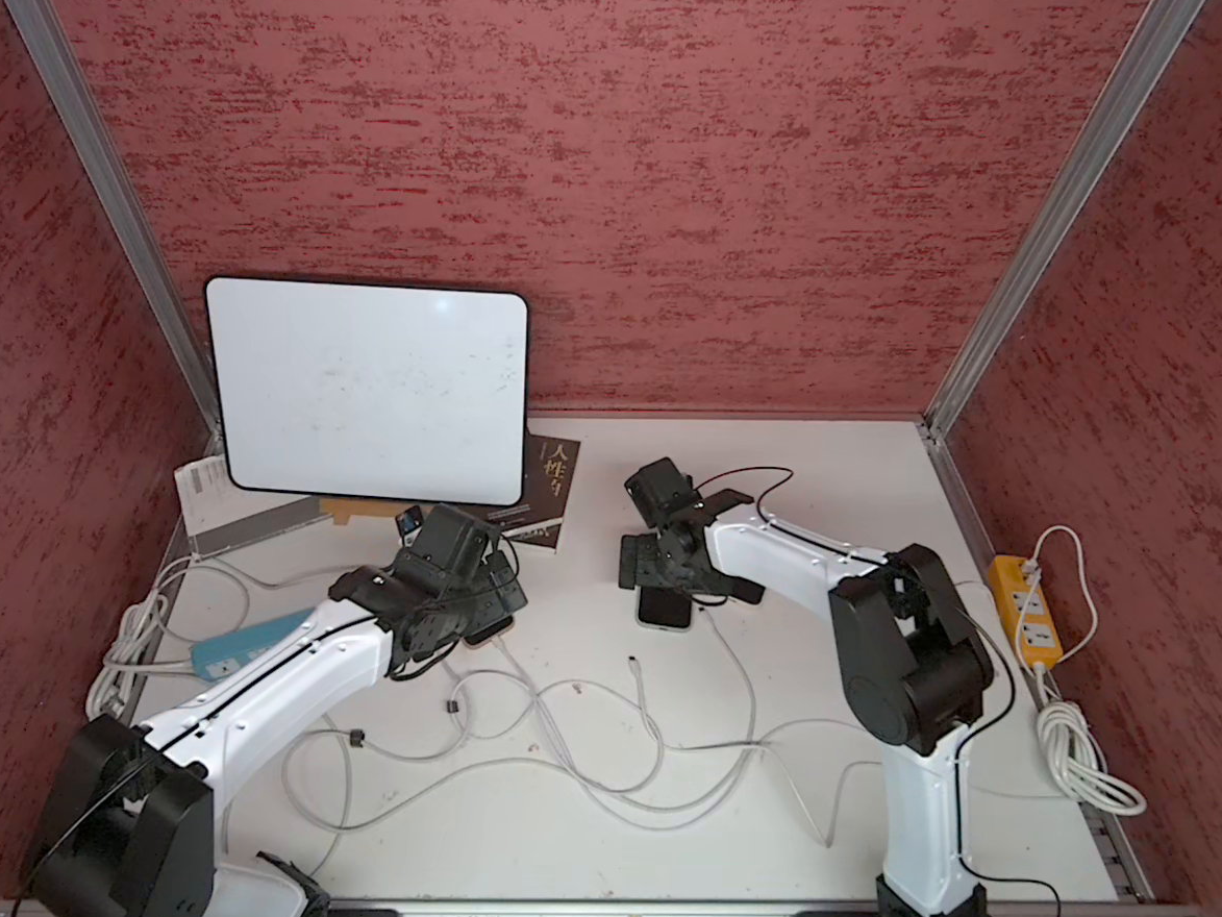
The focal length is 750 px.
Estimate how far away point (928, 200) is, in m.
0.981
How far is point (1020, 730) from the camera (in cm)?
89.7
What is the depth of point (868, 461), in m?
1.195
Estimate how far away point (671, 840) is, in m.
0.834
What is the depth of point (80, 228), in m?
0.908
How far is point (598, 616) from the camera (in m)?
0.992
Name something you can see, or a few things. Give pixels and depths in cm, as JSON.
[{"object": "white board black frame", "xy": [325, 388], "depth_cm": 100.7}, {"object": "grey flat box", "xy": [222, 520], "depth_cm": 109.1}, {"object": "yellow power strip", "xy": [1025, 609], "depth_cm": 95.7}]
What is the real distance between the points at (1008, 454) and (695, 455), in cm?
45.0
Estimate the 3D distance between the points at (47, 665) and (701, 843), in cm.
76.1
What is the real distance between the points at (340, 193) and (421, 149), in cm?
12.8
